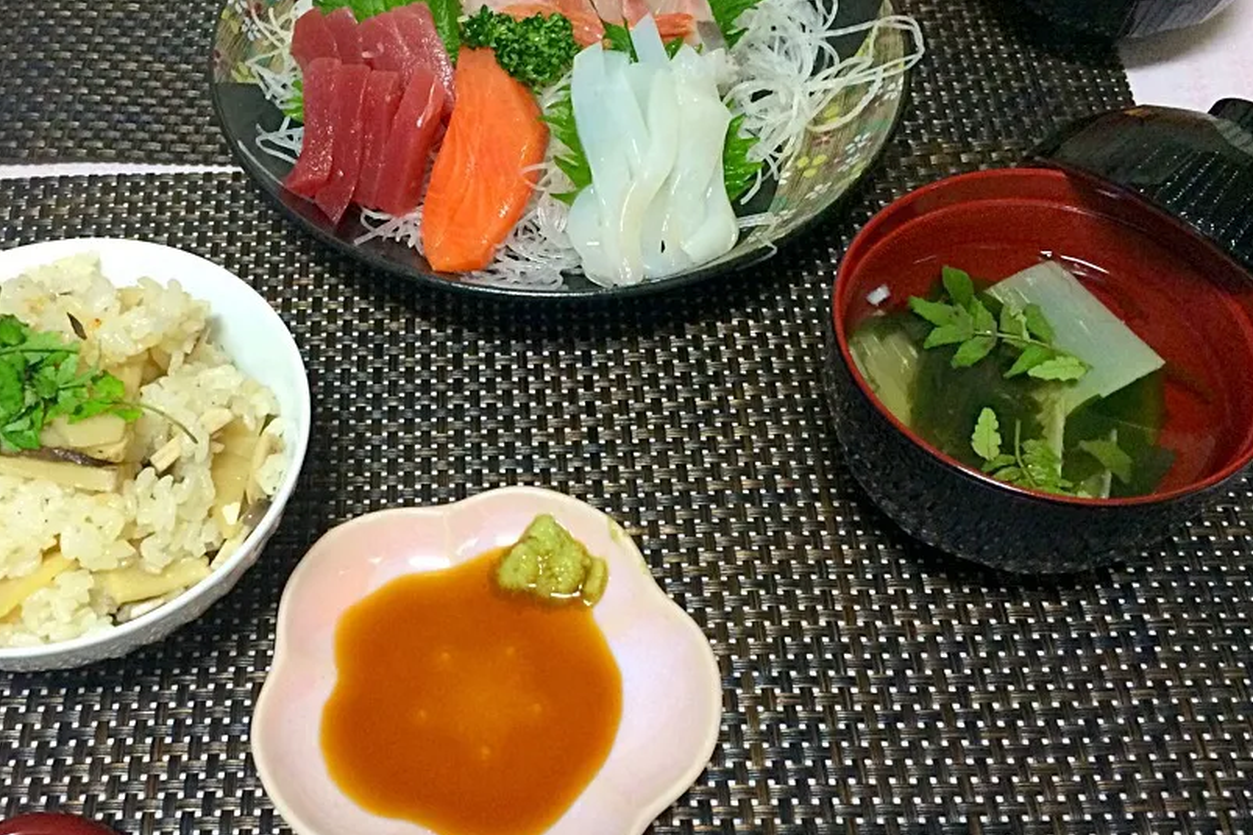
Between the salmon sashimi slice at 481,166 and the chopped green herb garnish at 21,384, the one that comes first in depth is the chopped green herb garnish.
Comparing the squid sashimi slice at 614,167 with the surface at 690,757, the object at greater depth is the squid sashimi slice at 614,167.
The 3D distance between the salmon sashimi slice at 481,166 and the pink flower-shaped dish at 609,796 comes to 0.176 m.
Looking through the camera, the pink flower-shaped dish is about 0.324 m away.
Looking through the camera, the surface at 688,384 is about 0.396 m away.
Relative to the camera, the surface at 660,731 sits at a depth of 0.333 m.
